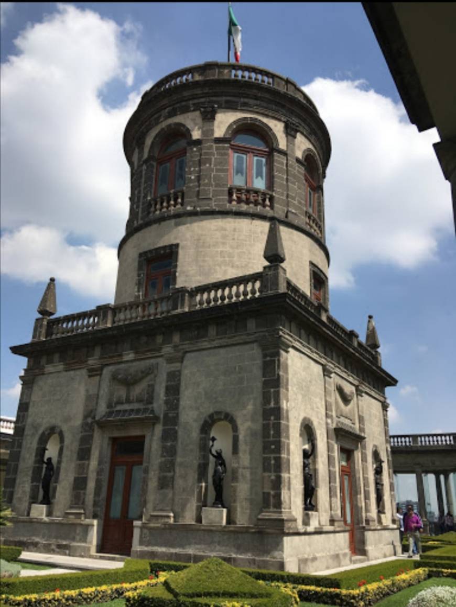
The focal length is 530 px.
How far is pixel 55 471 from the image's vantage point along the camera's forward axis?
741 inches

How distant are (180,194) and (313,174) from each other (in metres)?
6.77

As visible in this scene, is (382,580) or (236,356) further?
(236,356)

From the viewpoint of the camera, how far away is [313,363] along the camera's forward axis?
17594mm

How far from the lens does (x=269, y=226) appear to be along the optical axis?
20.4 metres

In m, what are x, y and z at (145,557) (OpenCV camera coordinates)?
(-2.40, 7.40, 15.54)

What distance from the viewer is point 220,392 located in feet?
52.7

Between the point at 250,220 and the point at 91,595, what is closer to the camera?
the point at 91,595

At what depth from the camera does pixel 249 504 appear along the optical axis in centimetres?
1447

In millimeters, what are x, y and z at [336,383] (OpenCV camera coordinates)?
(3894, 2894, 19234)

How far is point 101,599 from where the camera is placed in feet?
35.9

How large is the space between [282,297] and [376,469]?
10681mm

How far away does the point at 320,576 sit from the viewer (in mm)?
11953

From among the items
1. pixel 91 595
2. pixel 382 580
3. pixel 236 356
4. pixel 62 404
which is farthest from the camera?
pixel 62 404

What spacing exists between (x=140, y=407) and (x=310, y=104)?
613 inches

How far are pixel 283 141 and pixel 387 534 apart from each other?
653 inches

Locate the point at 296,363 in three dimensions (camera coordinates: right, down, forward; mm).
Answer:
(2085, 1845, 16297)

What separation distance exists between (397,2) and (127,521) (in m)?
16.4

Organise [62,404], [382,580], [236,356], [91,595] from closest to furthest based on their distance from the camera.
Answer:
[91,595] < [382,580] < [236,356] < [62,404]

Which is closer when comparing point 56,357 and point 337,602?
point 337,602

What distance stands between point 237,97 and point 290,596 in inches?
746

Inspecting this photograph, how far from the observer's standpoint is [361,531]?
19.4 meters

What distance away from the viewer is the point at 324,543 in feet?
51.5
